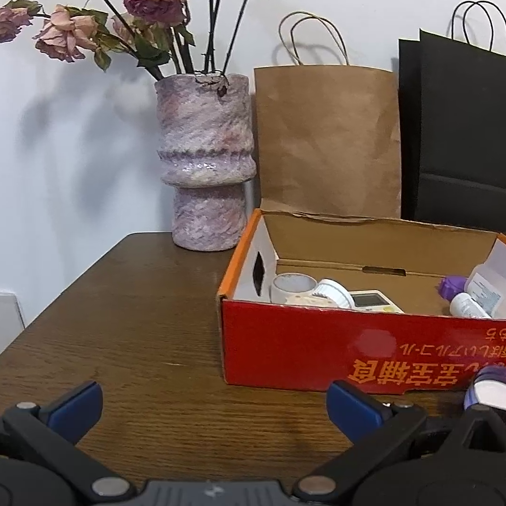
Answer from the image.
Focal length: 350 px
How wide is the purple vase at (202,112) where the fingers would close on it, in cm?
Around 11.9 centimetres across.

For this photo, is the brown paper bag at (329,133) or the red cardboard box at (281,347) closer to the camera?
The red cardboard box is closest.

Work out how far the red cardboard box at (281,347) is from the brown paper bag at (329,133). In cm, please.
They're about 34.1 centimetres apart.

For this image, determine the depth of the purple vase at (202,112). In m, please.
Looks like 0.383 metres.

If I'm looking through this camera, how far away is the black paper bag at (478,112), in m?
It's 0.318 metres away.

